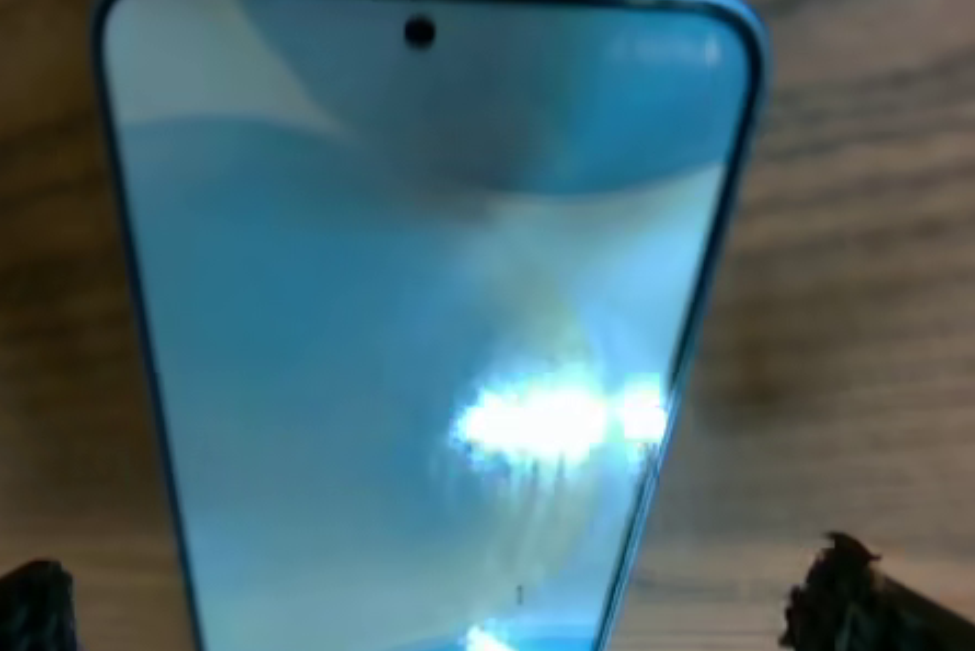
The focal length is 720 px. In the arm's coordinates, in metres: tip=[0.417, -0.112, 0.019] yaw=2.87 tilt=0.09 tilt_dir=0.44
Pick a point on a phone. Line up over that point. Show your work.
Phone: pixel (426, 163)
Spot straight below the gripper: (418, 502)
Gap right in the picture ≈ 0.001 m
Gap up in the picture ≈ 0.054 m
Picture right, in the arm's axes = (cos(yaw), sin(yaw)) = (cos(2.87), sin(2.87)) = (-0.963, 0.268)
Picture up, in the arm's axes = (-sin(yaw), cos(yaw)) = (-0.268, -0.963)
Move = gap right × picture right + gap up × picture up = 0.001 × (-0.963, 0.268) + 0.054 × (-0.268, -0.963) = (-0.015, -0.052) m
New position = tip + move = (0.417, -0.112) + (-0.015, -0.052) = (0.402, -0.164) m
Length of the move = √((-0.015)² + (-0.052)²) = 0.054 m
Lined up already (within 0.02 m)? 0.054 ≥ 0.02, so no
